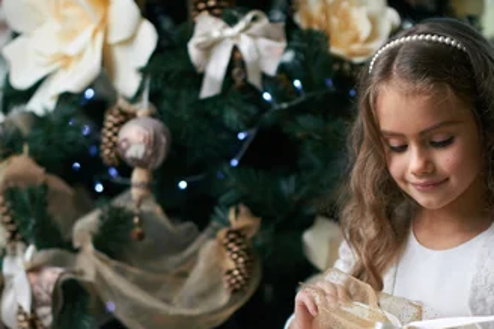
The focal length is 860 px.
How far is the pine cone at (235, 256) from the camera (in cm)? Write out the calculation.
Edges: (232, 227), (236, 292)
True span ~ 13.1 cm
Span in the image = sqrt((236 - 232)**2 + (292 - 227)**2) = 65 px
Distance = focal length * true span / span in the image = 860 * 13.1 / 65 = 173.3 cm
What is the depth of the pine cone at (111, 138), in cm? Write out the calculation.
Edges: (121, 107), (106, 165)
True span ~ 12.8 cm
Span in the image = sqrt((121 - 106)**2 + (165 - 107)**2) = 60 px
Distance = focal length * true span / span in the image = 860 * 12.8 / 60 = 183.5 cm
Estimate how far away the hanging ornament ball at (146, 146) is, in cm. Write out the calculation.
Edges: (144, 115), (144, 169)
True span ~ 11.0 cm
Span in the image = 169 - 115 = 54 px
Distance = focal length * true span / span in the image = 860 * 11.0 / 54 = 175.2 cm
